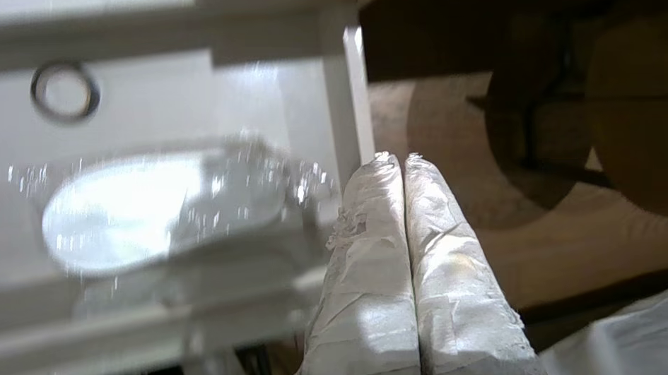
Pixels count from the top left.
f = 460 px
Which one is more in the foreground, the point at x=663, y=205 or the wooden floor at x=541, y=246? point at x=663, y=205
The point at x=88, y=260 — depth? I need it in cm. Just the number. 53.2
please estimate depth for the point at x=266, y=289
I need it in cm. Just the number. 47.1
